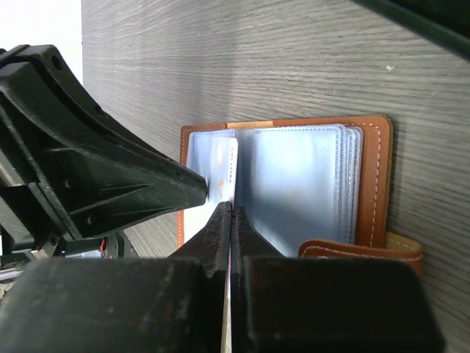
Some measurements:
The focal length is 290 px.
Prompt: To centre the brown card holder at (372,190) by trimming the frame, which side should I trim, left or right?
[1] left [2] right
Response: 1

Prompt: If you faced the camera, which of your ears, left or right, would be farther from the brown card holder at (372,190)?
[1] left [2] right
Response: 2

